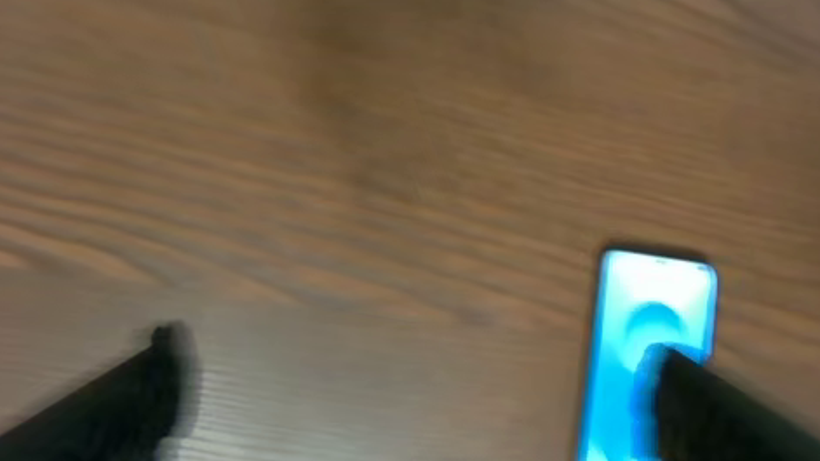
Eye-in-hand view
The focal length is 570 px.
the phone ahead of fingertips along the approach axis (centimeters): 20.5
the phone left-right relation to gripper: right
